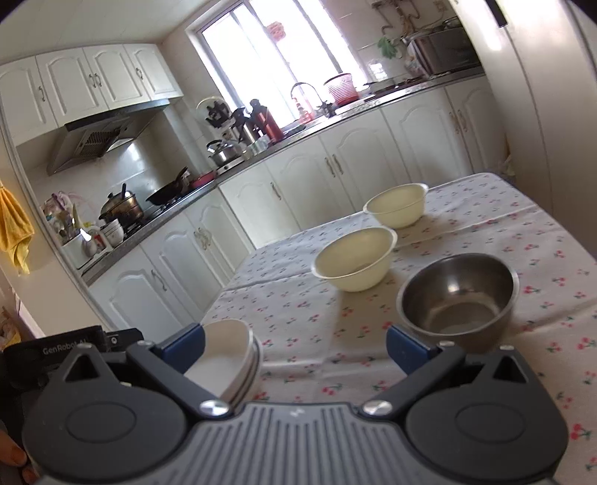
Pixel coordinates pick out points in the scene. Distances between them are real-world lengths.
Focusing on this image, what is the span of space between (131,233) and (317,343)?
49.38 inches

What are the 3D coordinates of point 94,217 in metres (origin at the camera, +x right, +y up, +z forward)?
(-1.254, 0.270, 1.370)

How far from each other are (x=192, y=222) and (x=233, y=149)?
719 millimetres

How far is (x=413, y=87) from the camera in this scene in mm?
1118

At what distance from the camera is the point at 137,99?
1.370m

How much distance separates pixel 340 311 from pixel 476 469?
0.271 metres

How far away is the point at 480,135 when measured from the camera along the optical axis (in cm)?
112.1

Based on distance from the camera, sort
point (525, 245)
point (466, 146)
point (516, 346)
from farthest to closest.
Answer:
point (466, 146)
point (525, 245)
point (516, 346)

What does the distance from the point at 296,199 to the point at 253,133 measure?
64.7 centimetres

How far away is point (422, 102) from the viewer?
1140mm

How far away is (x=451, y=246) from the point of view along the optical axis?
0.301m

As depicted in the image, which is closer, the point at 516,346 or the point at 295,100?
the point at 516,346

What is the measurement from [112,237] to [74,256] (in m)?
0.229

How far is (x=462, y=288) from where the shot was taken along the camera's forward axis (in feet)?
0.725

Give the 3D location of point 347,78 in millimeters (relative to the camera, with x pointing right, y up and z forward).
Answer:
(326, 1221, 1549)

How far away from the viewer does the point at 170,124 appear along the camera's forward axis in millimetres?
1778

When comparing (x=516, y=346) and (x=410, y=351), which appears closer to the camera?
(x=410, y=351)

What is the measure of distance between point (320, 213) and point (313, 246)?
118.9cm

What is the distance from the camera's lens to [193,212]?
152.7 centimetres

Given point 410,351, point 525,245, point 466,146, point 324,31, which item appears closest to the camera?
point 410,351

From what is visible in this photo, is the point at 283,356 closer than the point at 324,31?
Yes

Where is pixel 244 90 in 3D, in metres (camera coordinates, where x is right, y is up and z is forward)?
(-0.434, 1.370, 1.901)

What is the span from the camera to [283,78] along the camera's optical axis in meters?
1.794
